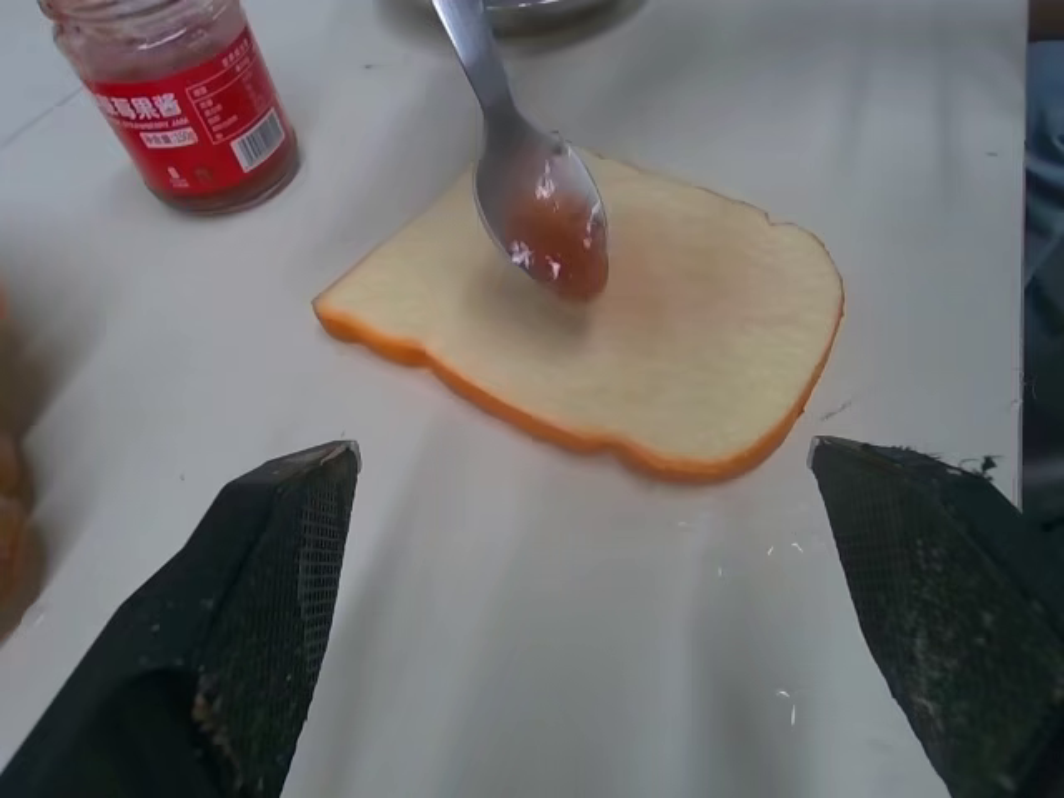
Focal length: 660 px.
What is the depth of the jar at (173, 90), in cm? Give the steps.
Physical size ≈ 5.4 cm
Edge pixels: (107, 119), (260, 54)
Size in the image = √((260 − 107)² + (119 − 54)²) = 166 px
Distance = focal length × physical size / size in the image = 660 × 5.4 / 166 = 21.5 cm
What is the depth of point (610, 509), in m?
0.17
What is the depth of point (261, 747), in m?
0.07
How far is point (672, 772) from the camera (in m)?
0.13
